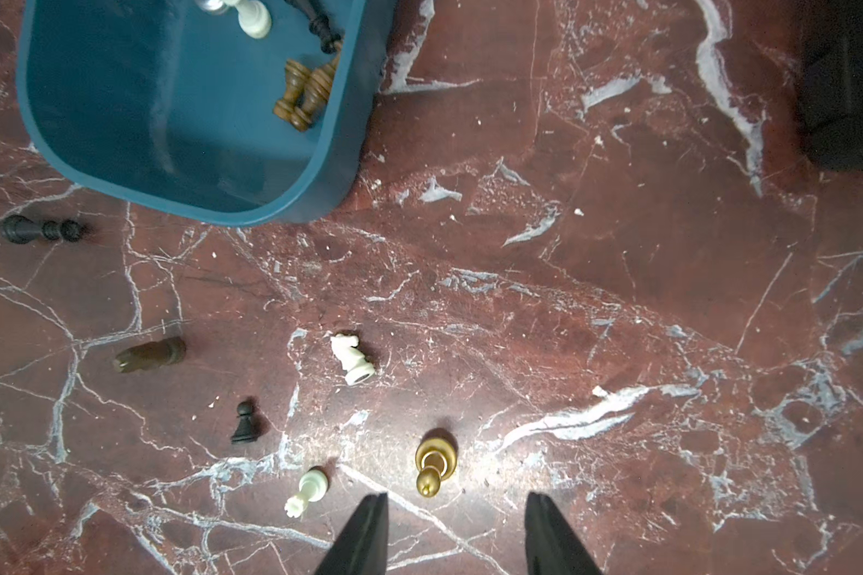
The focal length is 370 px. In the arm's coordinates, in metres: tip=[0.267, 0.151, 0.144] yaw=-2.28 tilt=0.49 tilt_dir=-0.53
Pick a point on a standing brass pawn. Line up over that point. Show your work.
Standing brass pawn: pixel (435, 461)
Where the gripper would land: (475, 395)
Offset right in the picture: about -0.023 m
Offset up in the picture: about -0.035 m
Picture right, in the arm's axes = (cos(yaw), sin(yaw)) = (cos(-2.28), sin(-2.28)) = (-0.651, -0.759)
Picture up, in the arm's axes = (-sin(yaw), cos(yaw)) = (0.759, -0.651)
Move = offset right * picture right + offset up * picture up = -0.023 * (-0.651, -0.759) + (-0.035) * (0.759, -0.651) = (-0.012, 0.040) m
Target = tip + move = (0.267, 0.151) + (-0.012, 0.040) = (0.255, 0.191) m
Length of the move = sqrt((-0.012)^2 + 0.040^2) = 0.042 m
Already lined up (within 0.02 m)? 0.042 >= 0.02, so no
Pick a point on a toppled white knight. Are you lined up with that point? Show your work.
Toppled white knight: pixel (350, 358)
Where the gripper would land: (475, 395)
Offset right in the picture: about -0.076 m
Offset up in the picture: about 0.021 m
Picture right, in the arm's axes = (cos(yaw), sin(yaw)) = (cos(-2.28), sin(-2.28)) = (-0.651, -0.759)
Picture up, in the arm's axes = (-sin(yaw), cos(yaw)) = (0.759, -0.651)
Move = offset right * picture right + offset up * picture up = -0.076 * (-0.651, -0.759) + 0.021 * (0.759, -0.651) = (0.065, 0.044) m
Target = tip + move = (0.267, 0.151) + (0.065, 0.044) = (0.332, 0.195) m
Length of the move = sqrt(0.065^2 + 0.044^2) = 0.078 m
Lined up (within 0.02 m)? 0.078 >= 0.02, so no
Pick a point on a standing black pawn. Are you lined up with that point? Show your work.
Standing black pawn: pixel (246, 424)
Where the gripper would land: (475, 395)
Offset right in the picture: about -0.147 m
Offset up in the picture: about -0.021 m
Picture right, in the arm's axes = (cos(yaw), sin(yaw)) = (cos(-2.28), sin(-2.28)) = (-0.651, -0.759)
Picture up, in the arm's axes = (-sin(yaw), cos(yaw)) = (0.759, -0.651)
Move = offset right * picture right + offset up * picture up = -0.147 * (-0.651, -0.759) + (-0.021) * (0.759, -0.651) = (0.080, 0.125) m
Target = tip + move = (0.267, 0.151) + (0.080, 0.125) = (0.347, 0.276) m
Length of the move = sqrt(0.080^2 + 0.125^2) = 0.148 m
Lined up (within 0.02 m)? 0.148 >= 0.02, so no
